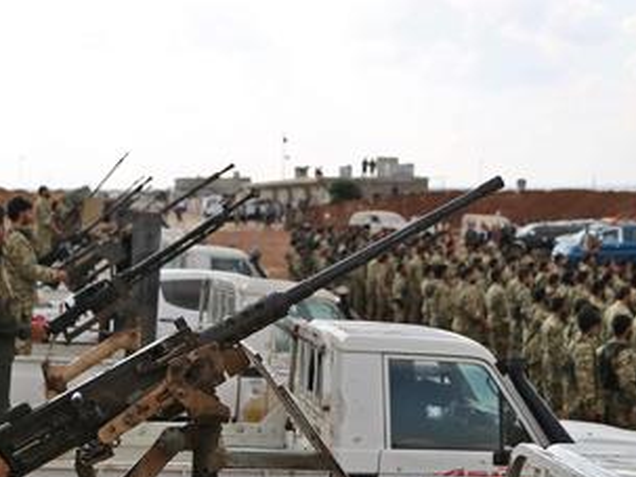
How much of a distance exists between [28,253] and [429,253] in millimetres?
16851

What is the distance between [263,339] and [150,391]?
5669 millimetres

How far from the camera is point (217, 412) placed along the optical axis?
5.04 meters

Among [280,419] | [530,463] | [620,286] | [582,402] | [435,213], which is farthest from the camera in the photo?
[620,286]

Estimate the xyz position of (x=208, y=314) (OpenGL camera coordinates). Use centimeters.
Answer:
(-104, -73, -1222)

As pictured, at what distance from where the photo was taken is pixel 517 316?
55.0 ft

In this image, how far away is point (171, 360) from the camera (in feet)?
16.2

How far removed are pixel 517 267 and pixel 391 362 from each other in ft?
40.2

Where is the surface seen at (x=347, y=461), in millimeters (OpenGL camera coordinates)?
(156, -1176, -6644)

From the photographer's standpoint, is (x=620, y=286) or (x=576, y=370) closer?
(x=576, y=370)

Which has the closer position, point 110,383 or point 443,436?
point 110,383

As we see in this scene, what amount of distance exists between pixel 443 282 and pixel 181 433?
14168 mm

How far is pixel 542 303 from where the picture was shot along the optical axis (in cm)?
1485

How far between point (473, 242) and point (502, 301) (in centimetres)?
1374

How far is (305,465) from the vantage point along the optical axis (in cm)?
640

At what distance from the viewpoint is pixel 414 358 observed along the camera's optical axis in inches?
268

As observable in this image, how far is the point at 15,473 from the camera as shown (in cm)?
470

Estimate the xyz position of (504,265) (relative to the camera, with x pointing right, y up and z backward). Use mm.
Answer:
(3053, -447, -20372)

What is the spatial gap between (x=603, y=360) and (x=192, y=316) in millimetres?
4633

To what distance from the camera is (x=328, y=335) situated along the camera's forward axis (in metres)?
7.03

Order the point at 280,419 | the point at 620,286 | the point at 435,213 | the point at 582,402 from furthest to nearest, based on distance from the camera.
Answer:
the point at 620,286 > the point at 582,402 > the point at 280,419 > the point at 435,213

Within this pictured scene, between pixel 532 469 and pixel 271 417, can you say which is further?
pixel 271 417

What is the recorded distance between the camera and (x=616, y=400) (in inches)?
480
